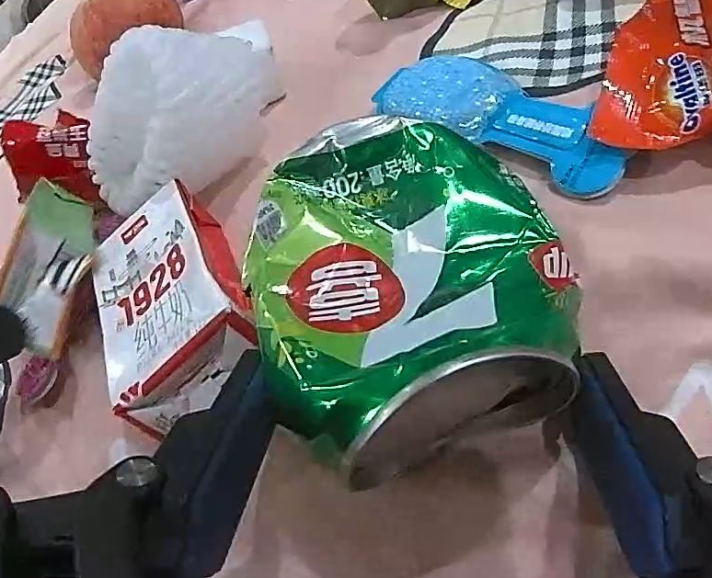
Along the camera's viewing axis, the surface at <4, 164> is 17.0 in out.
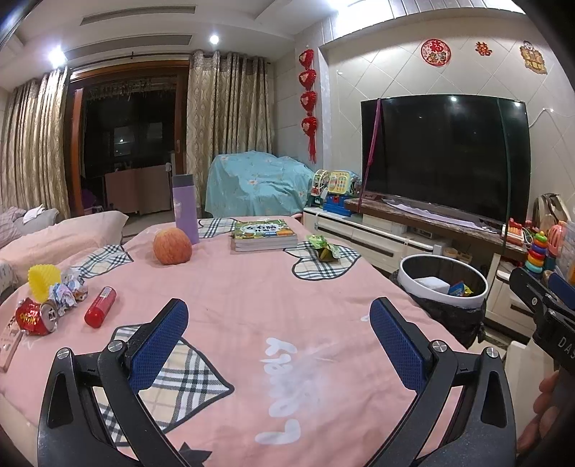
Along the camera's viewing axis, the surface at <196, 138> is 87.6 in out.
